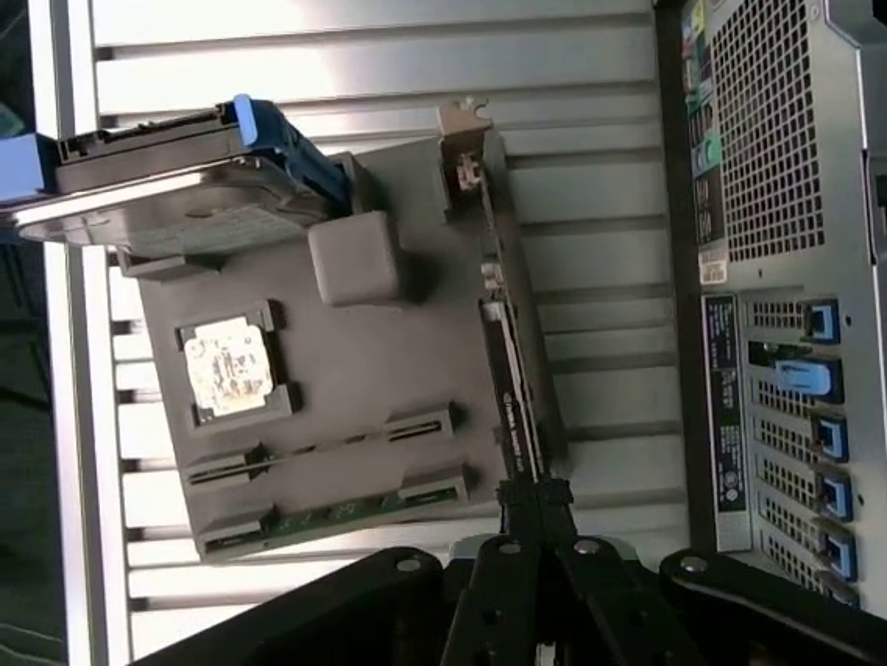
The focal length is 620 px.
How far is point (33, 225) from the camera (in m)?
0.21
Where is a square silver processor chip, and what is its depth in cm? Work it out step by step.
Location: (229, 373)
Edge pixels: (217, 321), (240, 412)
Span in pixels = √((240 − 217)² + (412 − 321)²) = 94 px
Physical span ≈ 5.1 cm
Depth = focal length × physical span ÷ span in pixels = 620 × 5.1 ÷ 94 = 33.6 cm
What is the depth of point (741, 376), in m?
0.34
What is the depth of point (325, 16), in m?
0.35
